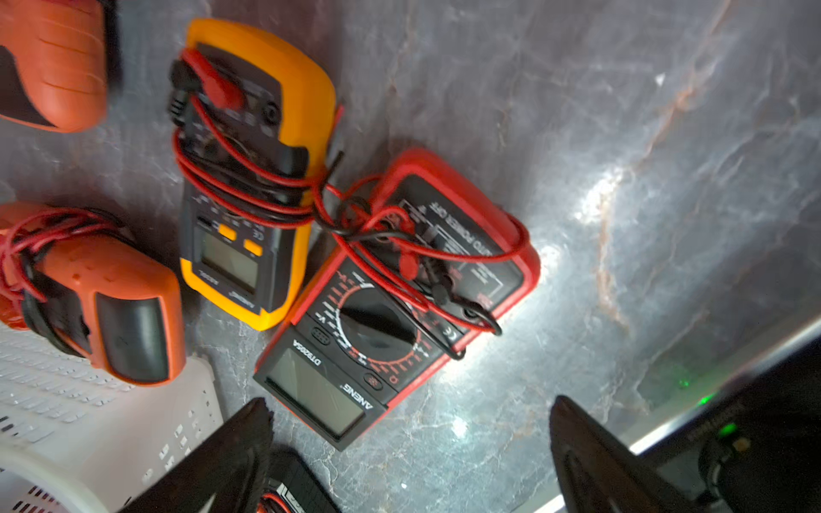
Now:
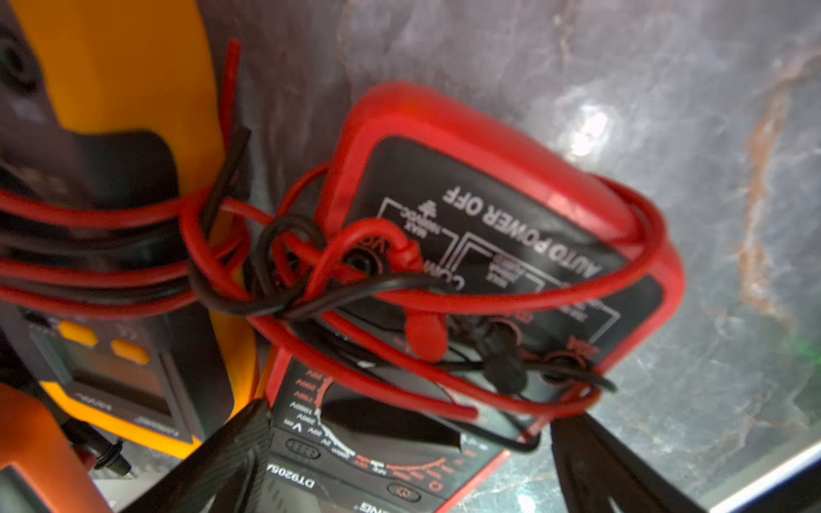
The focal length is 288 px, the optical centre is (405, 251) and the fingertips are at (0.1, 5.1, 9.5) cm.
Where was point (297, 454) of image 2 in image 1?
[316, 339]
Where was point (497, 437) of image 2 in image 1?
[437, 340]
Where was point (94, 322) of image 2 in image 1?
[242, 227]
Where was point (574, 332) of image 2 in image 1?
[481, 290]
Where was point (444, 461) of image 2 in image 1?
[402, 361]
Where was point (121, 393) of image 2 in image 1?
[226, 275]
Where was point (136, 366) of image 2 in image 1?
[250, 256]
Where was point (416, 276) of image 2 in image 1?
[410, 235]
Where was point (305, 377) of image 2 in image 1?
[337, 286]
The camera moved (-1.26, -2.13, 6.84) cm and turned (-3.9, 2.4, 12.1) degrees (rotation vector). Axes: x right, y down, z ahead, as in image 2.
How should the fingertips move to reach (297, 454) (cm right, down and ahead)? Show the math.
In image 1: (316, 339)
Lens distortion: small
Corrected for the turn = (316, 339) rotated by (3.9, -2.4, -12.1) degrees = (323, 337)
Disparity in y = 337 - 454 = -117 px
Pixels from centre = 337 - 251 = 86 px
Depth = (focal length * move down - pixels from centre * move ahead) / disparity = (288 * (-2.13) - 86 * 6.84) / (-117) = (-613.44 - 588.24) / (-117) = -1201.68 / (-117) = 10.3 cm
Right of the camera: about -3.9 cm
Down from the camera: about 6.8 cm
From the fingertips = (right, down, depth) - fingertips = (-3.9, 6.8, 10.3) - (0.1, 5.1, 9.5) = (-4.0, 1.7, 0.8) cm
Between the fingers? no
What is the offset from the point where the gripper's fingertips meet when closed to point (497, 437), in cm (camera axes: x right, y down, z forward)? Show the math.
In image 1: (437, 340)
Lens distortion: small
Corrected for the turn = (437, 340) rotated by (3.9, -2.4, -12.1) degrees = (440, 312)
Disparity in y = 312 - 437 = -125 px
Pixels from centre = 312 - 251 = 61 px
Depth = (focal length * move down - pixels from centre * move ahead) / disparity = (288 * (-2.13) - 61 * 6.84) / (-125) = (-613.44 - 417.24) / (-125) = -1030.68 / (-125) = 8.2 cm
Right of the camera: about 2.6 cm
Down from the camera: about 5.0 cm
From the fingertips = (right, down, depth) - fingertips = (2.6, 5.0, 8.2) - (0.1, 5.1, 9.5) = (2.5, -0.1, -1.3) cm
Between the fingers? maybe
